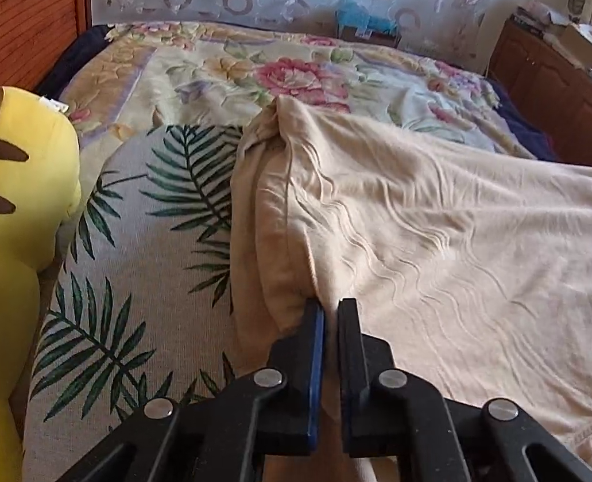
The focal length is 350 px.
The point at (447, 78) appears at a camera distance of 108.5 cm.
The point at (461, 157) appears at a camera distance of 26.2 cm.
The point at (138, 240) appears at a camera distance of 19.0 cm.
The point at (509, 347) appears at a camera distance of 17.0 cm.
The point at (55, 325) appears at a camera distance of 15.0 cm.
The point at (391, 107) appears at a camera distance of 87.8 cm.
